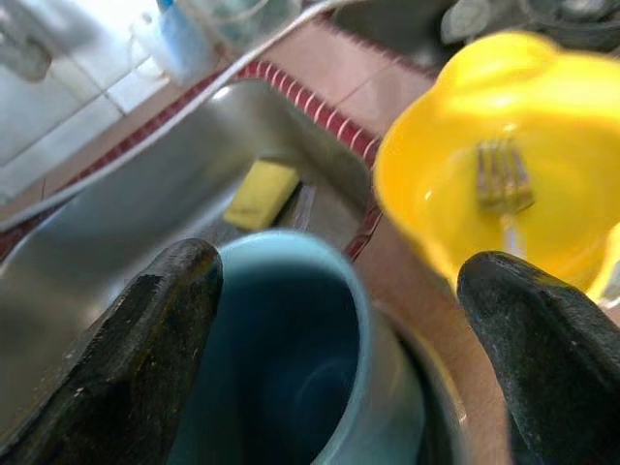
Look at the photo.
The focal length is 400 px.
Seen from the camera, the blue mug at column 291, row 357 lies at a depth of 0.184 m.
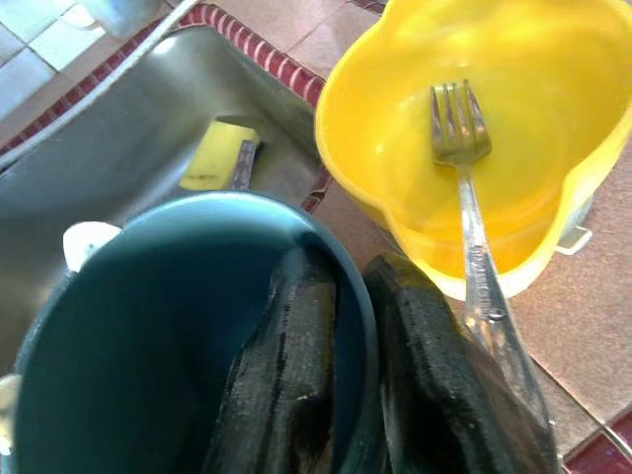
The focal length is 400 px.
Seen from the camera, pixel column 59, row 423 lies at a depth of 0.074 m.
